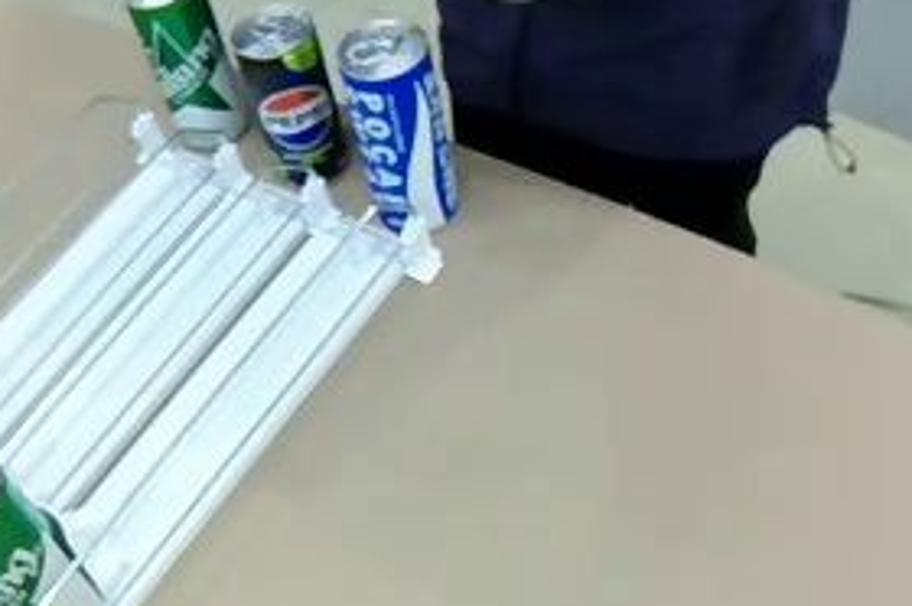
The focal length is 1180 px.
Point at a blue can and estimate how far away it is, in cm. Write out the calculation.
Position in the image: (389, 70)
Edges: (357, 134), (446, 115)
Span in pixels = √((446 - 357)² + (134 - 115)²) = 91 px
True span ≈ 5.2 cm
Depth = focal length · true span / span in pixels = 1180 · 5.2 / 91 = 67.4 cm
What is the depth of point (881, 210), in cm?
175.3
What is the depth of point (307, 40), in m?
0.676
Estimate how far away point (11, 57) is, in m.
0.912
